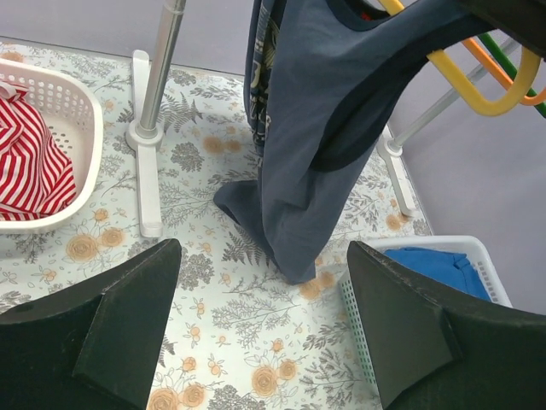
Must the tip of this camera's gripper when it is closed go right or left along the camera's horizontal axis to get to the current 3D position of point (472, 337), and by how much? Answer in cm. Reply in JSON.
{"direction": "right", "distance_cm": 4.0}

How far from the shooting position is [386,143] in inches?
32.48

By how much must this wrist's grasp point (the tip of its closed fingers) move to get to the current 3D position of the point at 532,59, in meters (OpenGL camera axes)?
(0.189, 0.123, -0.084)

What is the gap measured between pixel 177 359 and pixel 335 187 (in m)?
0.32

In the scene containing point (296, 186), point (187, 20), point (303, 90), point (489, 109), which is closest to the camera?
point (489, 109)

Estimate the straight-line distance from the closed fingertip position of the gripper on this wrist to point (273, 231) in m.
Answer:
0.35

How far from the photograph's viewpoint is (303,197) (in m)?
0.44

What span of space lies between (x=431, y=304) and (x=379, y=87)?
296 millimetres

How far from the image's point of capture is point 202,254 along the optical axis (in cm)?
53.7

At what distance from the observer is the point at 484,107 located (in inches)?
10.76

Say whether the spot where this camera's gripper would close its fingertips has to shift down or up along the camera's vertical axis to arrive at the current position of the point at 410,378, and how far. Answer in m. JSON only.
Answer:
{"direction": "down", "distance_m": 0.027}

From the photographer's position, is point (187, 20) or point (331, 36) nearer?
point (331, 36)

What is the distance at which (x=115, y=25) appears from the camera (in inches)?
23.45

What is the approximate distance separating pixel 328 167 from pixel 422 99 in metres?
0.62

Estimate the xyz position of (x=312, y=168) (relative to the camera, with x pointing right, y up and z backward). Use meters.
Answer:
(0.058, 0.049, -0.418)

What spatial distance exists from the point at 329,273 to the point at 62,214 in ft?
1.45

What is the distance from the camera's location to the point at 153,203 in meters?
0.52

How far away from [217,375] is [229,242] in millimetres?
203

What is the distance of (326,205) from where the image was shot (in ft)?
1.40

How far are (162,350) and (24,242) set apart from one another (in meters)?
0.23

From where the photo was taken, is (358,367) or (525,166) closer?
(358,367)

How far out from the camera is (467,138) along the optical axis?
76.0cm

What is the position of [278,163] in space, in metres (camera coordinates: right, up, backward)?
(0.016, 0.058, -0.439)

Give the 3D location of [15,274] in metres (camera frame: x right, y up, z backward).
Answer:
(-0.321, -0.085, -0.423)

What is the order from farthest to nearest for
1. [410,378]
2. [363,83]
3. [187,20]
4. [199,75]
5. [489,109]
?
[199,75]
[187,20]
[363,83]
[489,109]
[410,378]

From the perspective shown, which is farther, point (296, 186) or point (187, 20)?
point (187, 20)

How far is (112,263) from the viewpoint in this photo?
0.47 m
